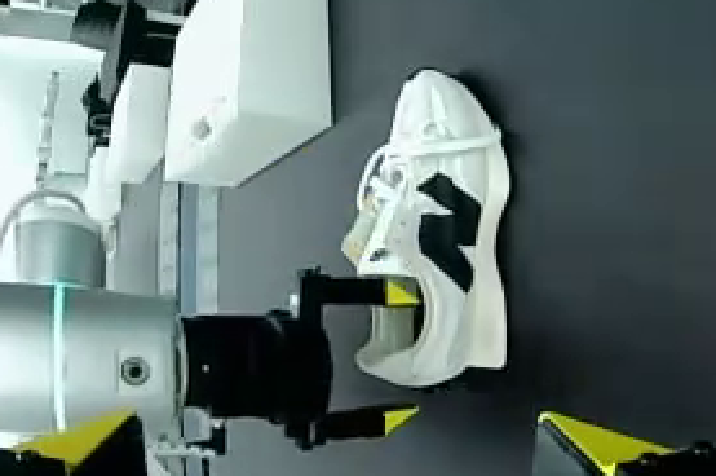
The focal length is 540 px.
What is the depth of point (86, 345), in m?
0.28
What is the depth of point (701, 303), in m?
0.30
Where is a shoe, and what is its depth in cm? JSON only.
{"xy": [432, 197], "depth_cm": 44.7}
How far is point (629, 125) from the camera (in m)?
0.36
